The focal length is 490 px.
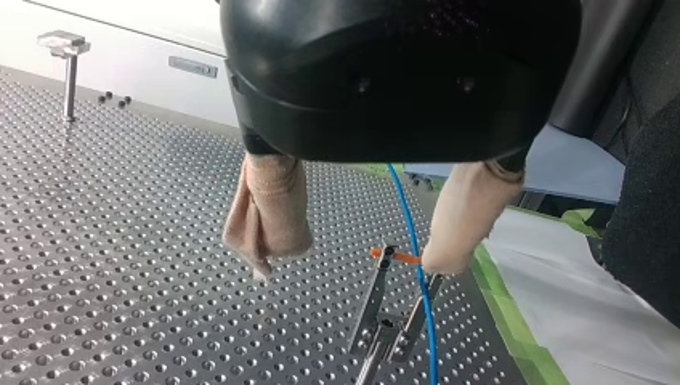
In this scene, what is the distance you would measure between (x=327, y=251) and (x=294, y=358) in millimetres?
181

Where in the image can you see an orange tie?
(396, 257)

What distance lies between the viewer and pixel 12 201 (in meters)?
0.454

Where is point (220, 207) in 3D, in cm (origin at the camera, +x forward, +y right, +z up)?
(56.2, -14.4, 0.0)

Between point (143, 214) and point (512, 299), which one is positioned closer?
point (143, 214)

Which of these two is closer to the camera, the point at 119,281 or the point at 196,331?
the point at 196,331

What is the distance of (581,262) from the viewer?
782 mm

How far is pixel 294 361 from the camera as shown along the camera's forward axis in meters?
0.378

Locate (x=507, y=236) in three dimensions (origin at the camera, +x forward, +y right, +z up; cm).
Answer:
(76.4, 25.4, -4.5)

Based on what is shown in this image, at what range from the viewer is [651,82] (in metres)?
1.150

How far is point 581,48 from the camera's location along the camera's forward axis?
124.6 centimetres

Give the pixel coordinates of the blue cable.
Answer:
(411, 226)

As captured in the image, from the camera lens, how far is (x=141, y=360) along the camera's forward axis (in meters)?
0.333

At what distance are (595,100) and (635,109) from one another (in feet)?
0.357

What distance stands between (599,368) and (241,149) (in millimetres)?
551

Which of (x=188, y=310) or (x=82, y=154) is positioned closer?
(x=188, y=310)

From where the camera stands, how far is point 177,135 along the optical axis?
72.7 centimetres

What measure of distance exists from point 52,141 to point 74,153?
3.6cm

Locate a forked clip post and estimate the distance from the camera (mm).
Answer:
(377, 321), 237 mm

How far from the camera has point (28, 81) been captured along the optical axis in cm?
74.3
